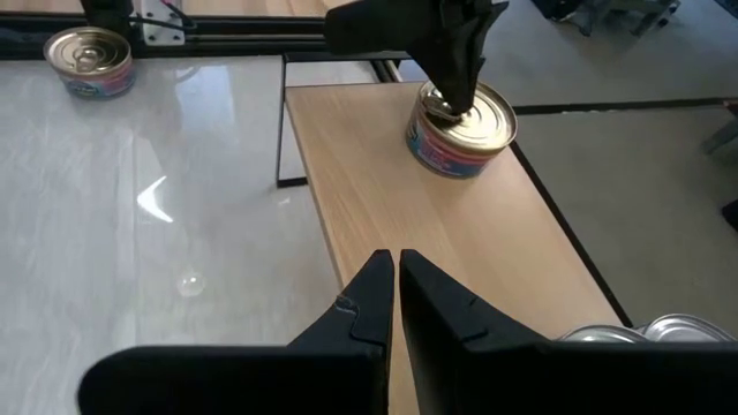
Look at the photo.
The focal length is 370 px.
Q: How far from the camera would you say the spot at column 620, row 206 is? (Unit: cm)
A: About 183.9 cm.
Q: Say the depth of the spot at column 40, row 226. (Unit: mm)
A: 363 mm.
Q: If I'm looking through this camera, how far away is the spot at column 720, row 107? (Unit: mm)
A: That's 2639 mm.
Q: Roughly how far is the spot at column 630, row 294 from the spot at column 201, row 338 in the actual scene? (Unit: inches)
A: approx 69.5 in
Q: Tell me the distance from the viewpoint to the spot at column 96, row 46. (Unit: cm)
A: Somewhere near 45.5 cm.
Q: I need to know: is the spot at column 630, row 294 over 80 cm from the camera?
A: Yes.
